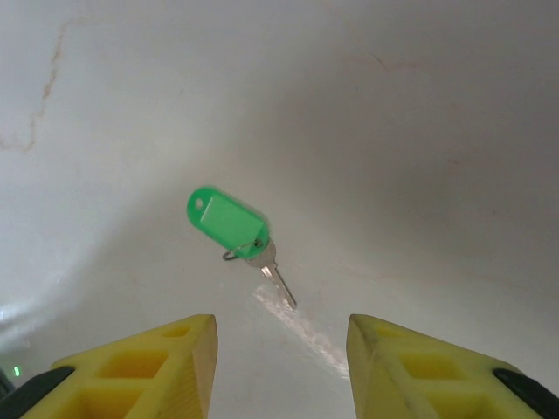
Measured against the claw, the faint hairline crack at pixel (48, 87) lies left.
To be aimed dead at the faint hairline crack at pixel (48, 87), I should move in my camera view up.
Relative to the camera, the faint hairline crack at pixel (48, 87) sits at a depth of 0.216 meters.
